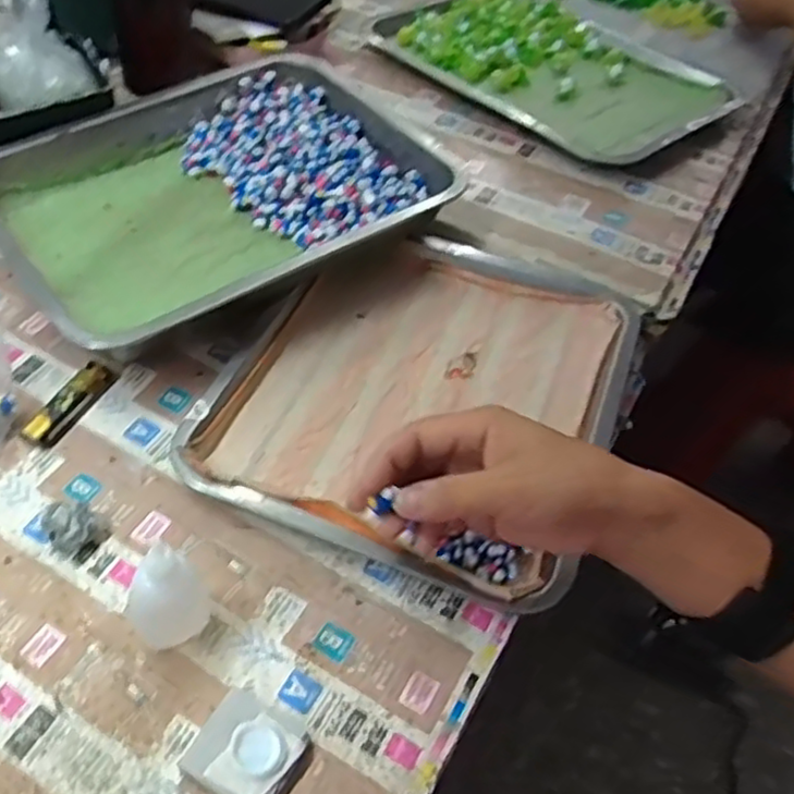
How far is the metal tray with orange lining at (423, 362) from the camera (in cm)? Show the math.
Edge pixels: (181, 424), (576, 574)
Actual span: about 30.5 cm
Apparent span = sqrt((576 - 181)^2 + (574 - 424)^2) = 423 px
Focal length: about 740 px
Distance from the camera = focal length * actual span / apparent span = 740 * 30.5 / 423 = 53.4 cm
